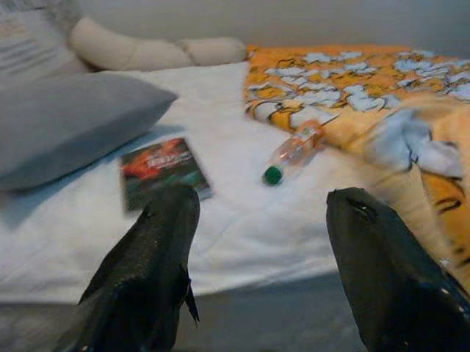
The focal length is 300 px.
**Question:** What gripper opening do I need for the bottle?
**Answer:** 5.5 centimeters

**Question:** How far apart are the grey pillow at column 61, row 124 and the book at column 164, row 164 in real space, point to point?
**Answer:** 18.3 centimeters

